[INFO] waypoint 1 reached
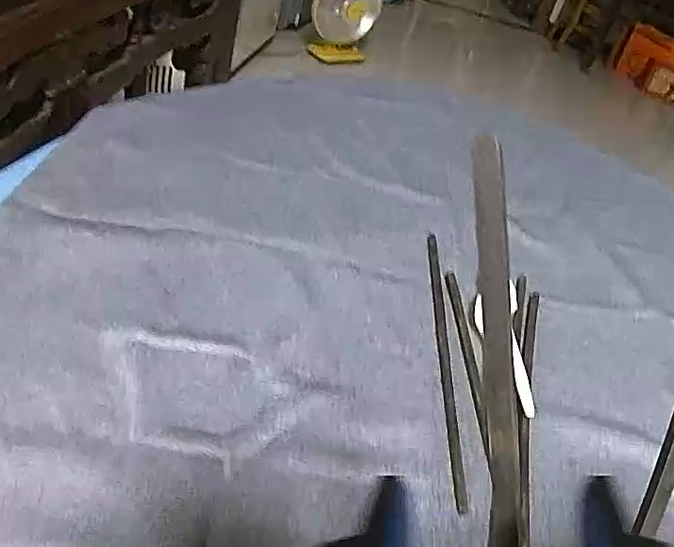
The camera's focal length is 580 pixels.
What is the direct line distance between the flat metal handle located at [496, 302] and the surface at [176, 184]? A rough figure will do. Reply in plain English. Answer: As the crow flies, the flat metal handle located at [496, 302] to the surface at [176, 184] is 16in.
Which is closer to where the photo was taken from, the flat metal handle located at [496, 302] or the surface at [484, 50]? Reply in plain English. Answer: Between the flat metal handle located at [496, 302] and the surface at [484, 50], the one more in the foreground is the flat metal handle located at [496, 302].
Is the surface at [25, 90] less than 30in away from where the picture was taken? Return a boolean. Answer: True
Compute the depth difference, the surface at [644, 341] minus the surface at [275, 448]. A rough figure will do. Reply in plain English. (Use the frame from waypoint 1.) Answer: Taking the surface at [275, 448] as the reference, the surface at [644, 341] is farther away by 4in.
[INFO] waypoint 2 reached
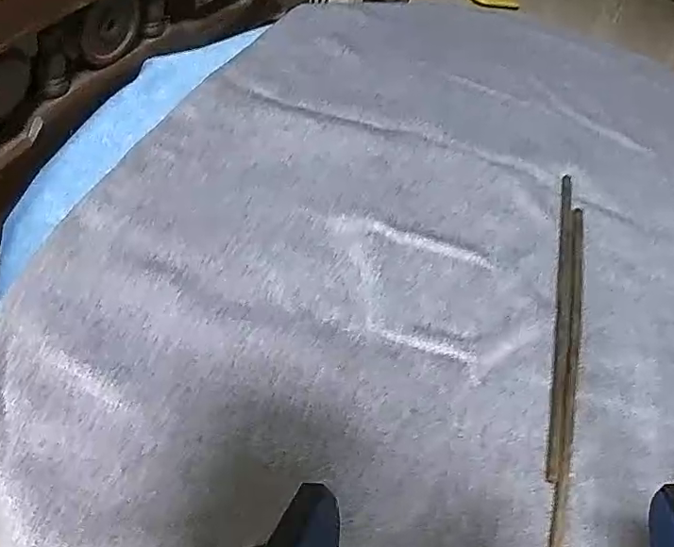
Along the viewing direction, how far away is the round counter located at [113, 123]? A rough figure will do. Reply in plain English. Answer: Relative to the camera, the round counter located at [113, 123] sits at a depth of 15in.
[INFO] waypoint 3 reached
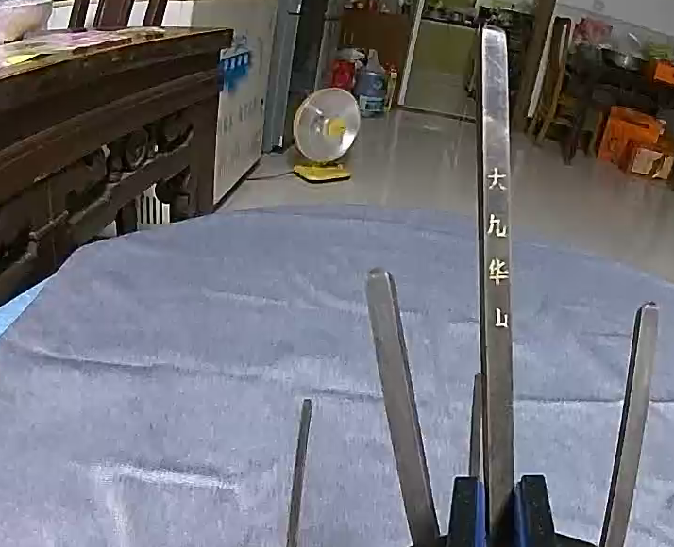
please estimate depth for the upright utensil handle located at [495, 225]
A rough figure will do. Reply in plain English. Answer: The camera depth at the upright utensil handle located at [495, 225] is 5in.
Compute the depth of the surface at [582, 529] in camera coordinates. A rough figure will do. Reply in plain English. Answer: The distance between the lens and the surface at [582, 529] is 12in.
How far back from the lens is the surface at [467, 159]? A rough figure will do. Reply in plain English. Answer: The estimated depth of the surface at [467, 159] from the camera is 136in.
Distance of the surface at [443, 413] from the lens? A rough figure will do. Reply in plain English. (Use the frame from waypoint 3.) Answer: The distance from the camera to the surface at [443, 413] is 16in.
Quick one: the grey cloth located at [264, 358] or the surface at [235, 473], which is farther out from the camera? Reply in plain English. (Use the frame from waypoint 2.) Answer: Of the two, the surface at [235, 473] and the grey cloth located at [264, 358], the farther is the grey cloth located at [264, 358].
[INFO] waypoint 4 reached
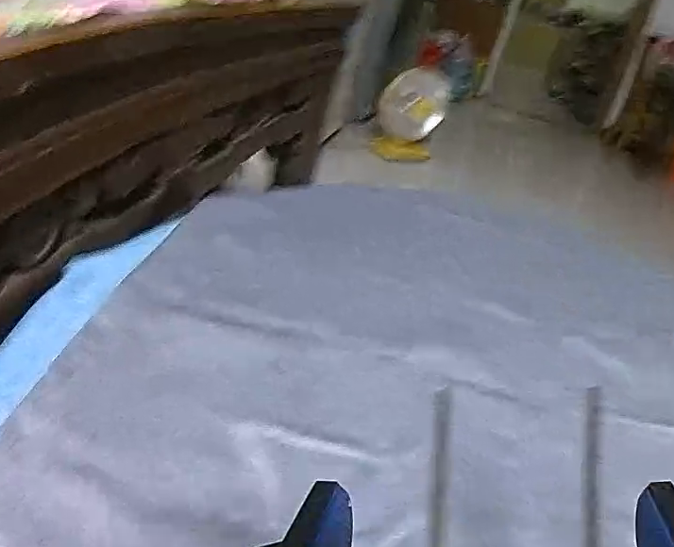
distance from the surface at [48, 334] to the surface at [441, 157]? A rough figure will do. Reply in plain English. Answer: The 3D distance between the surface at [48, 334] and the surface at [441, 157] comes to 106in.
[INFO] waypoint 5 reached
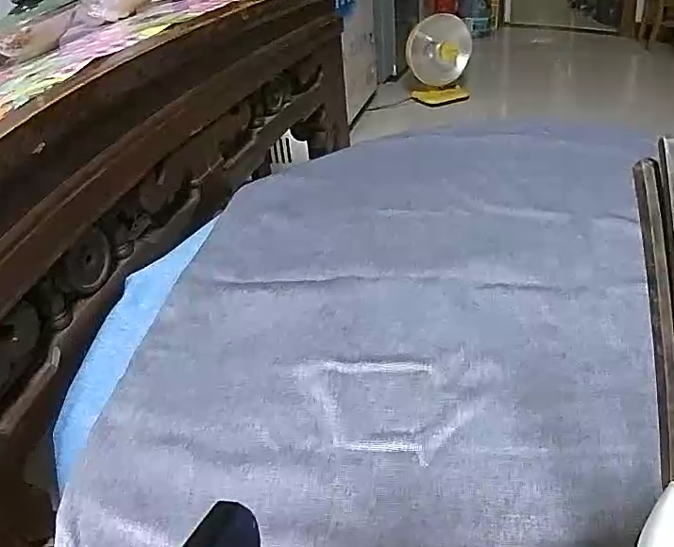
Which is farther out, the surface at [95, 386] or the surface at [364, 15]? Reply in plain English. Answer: Between the surface at [95, 386] and the surface at [364, 15], the one lying at greater depth is the surface at [364, 15].
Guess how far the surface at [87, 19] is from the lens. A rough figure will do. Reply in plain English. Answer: From the look of it, the surface at [87, 19] is 32in from the camera.
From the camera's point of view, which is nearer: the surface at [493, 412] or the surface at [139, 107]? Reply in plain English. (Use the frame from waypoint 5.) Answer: Of the surface at [493, 412] and the surface at [139, 107], the one in front from the camera's view is the surface at [493, 412].
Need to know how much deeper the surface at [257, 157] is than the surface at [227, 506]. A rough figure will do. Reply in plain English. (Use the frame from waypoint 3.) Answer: Along the optical axis, the surface at [257, 157] is offset behind the surface at [227, 506] by 99in.
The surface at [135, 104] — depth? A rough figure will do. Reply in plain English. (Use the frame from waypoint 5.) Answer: The surface at [135, 104] has a depth from the camera of 20in.
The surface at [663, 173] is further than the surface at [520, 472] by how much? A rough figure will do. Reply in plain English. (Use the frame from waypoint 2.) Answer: Measured from the camera, the surface at [663, 173] sits behind the surface at [520, 472] by 8in.
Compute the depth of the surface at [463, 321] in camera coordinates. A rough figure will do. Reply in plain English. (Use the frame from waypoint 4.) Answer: The picture puts the surface at [463, 321] at a depth of 20in.
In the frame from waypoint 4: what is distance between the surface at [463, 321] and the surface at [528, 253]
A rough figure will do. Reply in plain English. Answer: The straight-line distance between the surface at [463, 321] and the surface at [528, 253] is 8in.
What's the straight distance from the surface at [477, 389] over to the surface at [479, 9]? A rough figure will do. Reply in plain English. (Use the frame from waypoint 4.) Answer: The actual distance between the surface at [477, 389] and the surface at [479, 9] is close to 173in.
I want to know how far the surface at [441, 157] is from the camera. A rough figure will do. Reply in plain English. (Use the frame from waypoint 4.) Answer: Seen from the camera, the surface at [441, 157] lies at a depth of 114in.
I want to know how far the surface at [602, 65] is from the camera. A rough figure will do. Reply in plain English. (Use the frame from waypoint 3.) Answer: From where the picture was taken, the surface at [602, 65] is about 143in away.
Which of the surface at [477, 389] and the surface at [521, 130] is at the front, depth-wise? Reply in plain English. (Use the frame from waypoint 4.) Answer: Comparing how far the surface at [477, 389] and the surface at [521, 130] are from the camera, the nearer is the surface at [477, 389].
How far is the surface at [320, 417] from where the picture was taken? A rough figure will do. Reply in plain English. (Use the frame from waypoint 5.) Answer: The camera is separated from the surface at [320, 417] by 15in.
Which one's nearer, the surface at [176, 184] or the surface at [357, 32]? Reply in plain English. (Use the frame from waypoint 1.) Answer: Between the surface at [176, 184] and the surface at [357, 32], the one closer to the camera is the surface at [176, 184].
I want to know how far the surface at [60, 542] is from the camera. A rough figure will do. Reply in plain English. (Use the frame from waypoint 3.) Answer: Seen from the camera, the surface at [60, 542] lies at a depth of 11in.
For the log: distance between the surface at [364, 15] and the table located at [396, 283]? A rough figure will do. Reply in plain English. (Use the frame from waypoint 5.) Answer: The Euclidean distance from the surface at [364, 15] to the table located at [396, 283] measures 92in.
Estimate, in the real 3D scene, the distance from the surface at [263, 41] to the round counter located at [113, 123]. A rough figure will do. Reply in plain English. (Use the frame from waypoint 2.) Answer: Measured in 3D, the distance from the surface at [263, 41] to the round counter located at [113, 123] is 7in.
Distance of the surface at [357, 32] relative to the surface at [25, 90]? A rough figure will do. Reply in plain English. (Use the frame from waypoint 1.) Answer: The direct distance between the surface at [25, 90] and the surface at [357, 32] works out to 91in.
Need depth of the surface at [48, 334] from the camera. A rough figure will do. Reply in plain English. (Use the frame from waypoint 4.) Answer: The depth of the surface at [48, 334] is 15in.
